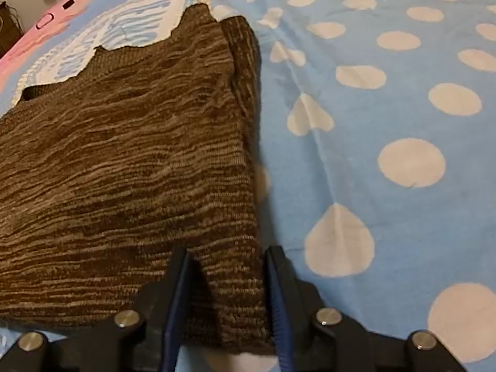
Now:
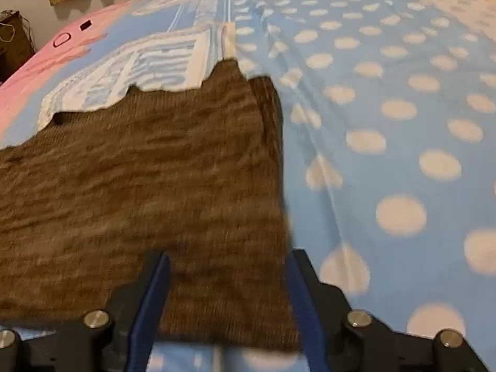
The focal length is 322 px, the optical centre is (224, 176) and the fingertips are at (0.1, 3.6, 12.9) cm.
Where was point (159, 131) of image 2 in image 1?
[120, 89]
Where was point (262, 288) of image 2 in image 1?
[224, 262]
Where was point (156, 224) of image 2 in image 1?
[102, 190]
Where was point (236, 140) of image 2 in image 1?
[200, 84]
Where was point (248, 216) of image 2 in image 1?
[205, 169]
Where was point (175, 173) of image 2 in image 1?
[130, 129]
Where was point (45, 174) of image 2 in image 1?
[7, 152]
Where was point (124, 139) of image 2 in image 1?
[84, 102]
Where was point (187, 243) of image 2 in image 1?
[137, 210]
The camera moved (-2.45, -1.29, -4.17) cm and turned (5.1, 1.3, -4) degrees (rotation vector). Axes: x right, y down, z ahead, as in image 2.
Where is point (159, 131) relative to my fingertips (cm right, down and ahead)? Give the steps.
Same point in image 1: (120, 89)
Lens distortion: too large to triangulate
Estimated depth ~ 27.7 cm
Right of the camera ~ -5.7 cm
Down from the camera ~ -4.0 cm
From the fingertips = (right, down, depth) - fingertips = (-5.7, -4.0, 27.7) - (0.1, 3.6, 12.9) = (-5.8, -7.6, 14.8) cm
Is that point where the fingertips would close? no
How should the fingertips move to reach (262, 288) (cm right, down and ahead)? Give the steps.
Same point in image 1: (224, 262)
Lens distortion: small
With the camera's turn undone = (224, 262) rotated by (-5.1, -1.3, 4) degrees = (209, 293)
Shift in x = 209 - 262 = -53 px
Pixels from centre = 209 - 224 = -15 px
Depth = (focal length * move right - pixels from centre * move ahead) / shift = (322 * (-2.45) - (-15) * (-4.17)) / (-53) = (-788.9 - 62.55) / (-53) = -851.45 / (-53) = 16.1 cm
Right of the camera ~ 2.0 cm
Down from the camera ~ 5.9 cm
From the fingertips = (right, down, depth) - fingertips = (2.0, 5.9, 16.1) - (0.1, 3.6, 12.9) = (1.9, 2.3, 3.2) cm
Is that point where the fingertips would close? no
